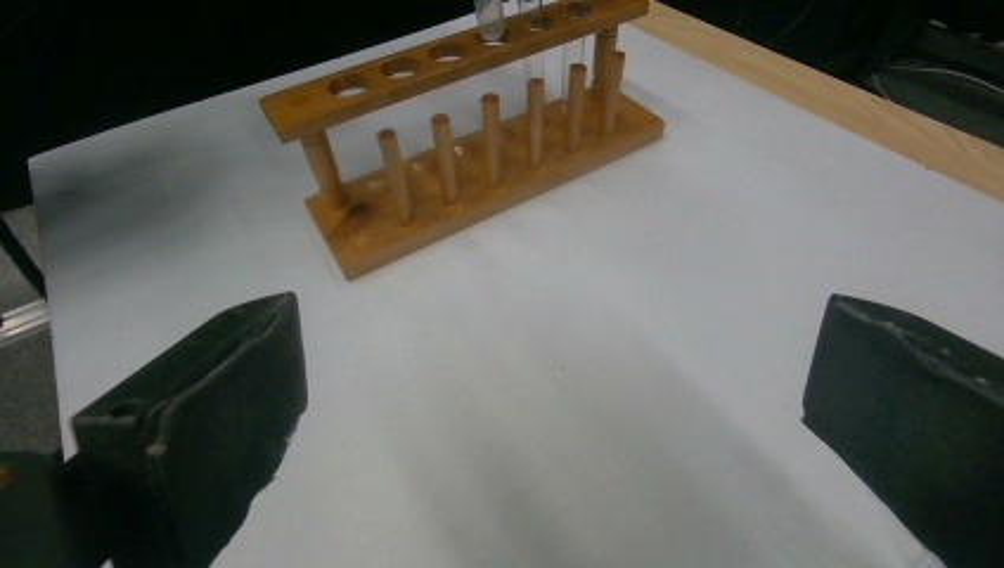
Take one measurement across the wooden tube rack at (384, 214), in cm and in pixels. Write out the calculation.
Physical size ≈ 21.3 cm
Edges: (318, 184), (613, 49)
Size in pixels = √((613 - 318)² + (184 - 49)²) = 324 px
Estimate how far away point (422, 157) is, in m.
0.342
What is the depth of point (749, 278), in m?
0.282
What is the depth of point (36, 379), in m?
1.055
